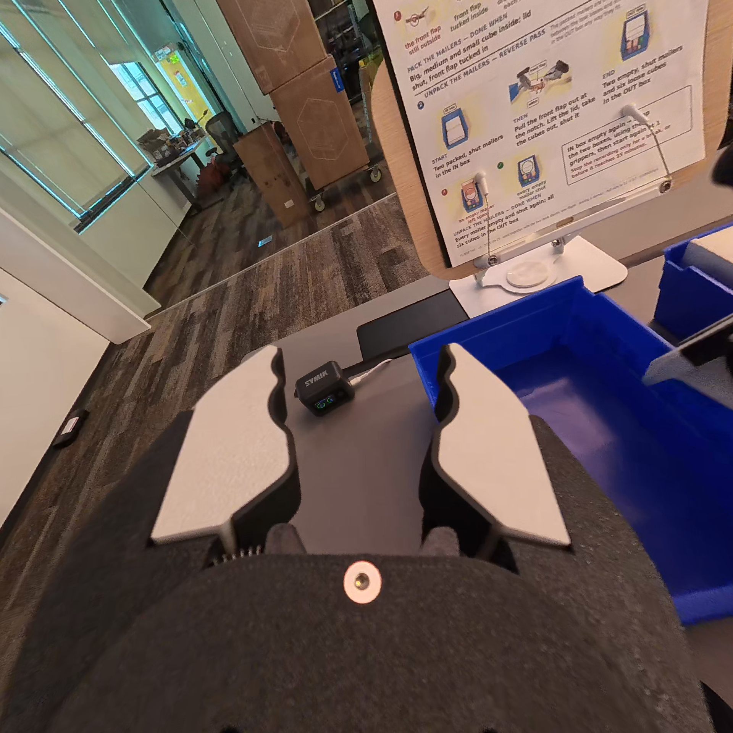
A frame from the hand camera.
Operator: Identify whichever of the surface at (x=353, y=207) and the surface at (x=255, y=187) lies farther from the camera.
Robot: The surface at (x=255, y=187).
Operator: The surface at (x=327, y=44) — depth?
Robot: About 4.33 m.
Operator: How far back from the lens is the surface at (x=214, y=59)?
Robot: About 4.48 m.
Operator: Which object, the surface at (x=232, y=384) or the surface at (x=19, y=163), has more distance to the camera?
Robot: The surface at (x=19, y=163).
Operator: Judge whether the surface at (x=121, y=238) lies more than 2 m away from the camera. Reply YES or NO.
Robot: YES.
